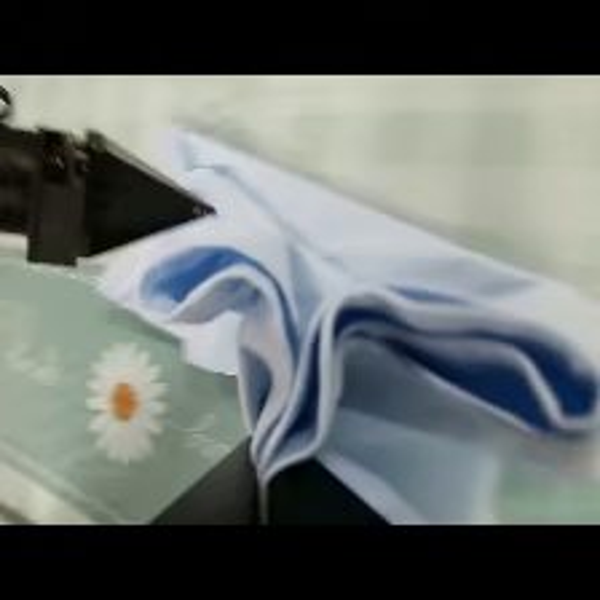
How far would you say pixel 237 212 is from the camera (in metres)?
0.539

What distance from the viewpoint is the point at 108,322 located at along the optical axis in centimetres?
65.4

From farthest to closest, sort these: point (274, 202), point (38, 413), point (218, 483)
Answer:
1. point (38, 413)
2. point (274, 202)
3. point (218, 483)

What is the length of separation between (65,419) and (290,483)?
579mm

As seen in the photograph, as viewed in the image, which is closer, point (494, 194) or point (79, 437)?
point (494, 194)

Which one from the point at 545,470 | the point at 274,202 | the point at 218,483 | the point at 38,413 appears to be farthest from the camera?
the point at 38,413

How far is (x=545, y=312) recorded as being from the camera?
0.380 meters

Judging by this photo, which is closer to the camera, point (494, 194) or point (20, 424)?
point (494, 194)

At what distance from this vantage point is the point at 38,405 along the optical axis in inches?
28.36

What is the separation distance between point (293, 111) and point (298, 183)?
66mm

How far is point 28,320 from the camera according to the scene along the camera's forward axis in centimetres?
74.9

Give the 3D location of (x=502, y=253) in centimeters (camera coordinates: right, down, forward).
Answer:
(15.9, -5.3, 40.3)

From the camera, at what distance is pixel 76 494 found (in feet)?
2.174

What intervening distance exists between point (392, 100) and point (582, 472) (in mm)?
293

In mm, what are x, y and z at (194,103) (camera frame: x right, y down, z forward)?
(-65, -225, 599)

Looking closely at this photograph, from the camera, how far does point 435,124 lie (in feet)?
1.456

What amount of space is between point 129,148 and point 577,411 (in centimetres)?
49.9

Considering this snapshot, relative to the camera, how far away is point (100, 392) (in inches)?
25.75

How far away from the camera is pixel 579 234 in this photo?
1.231 feet

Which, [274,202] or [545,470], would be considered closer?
[545,470]

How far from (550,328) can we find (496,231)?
0.074m

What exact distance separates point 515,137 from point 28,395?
59.1 cm

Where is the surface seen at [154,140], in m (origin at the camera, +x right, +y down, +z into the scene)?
(-0.109, -0.198, 0.630)
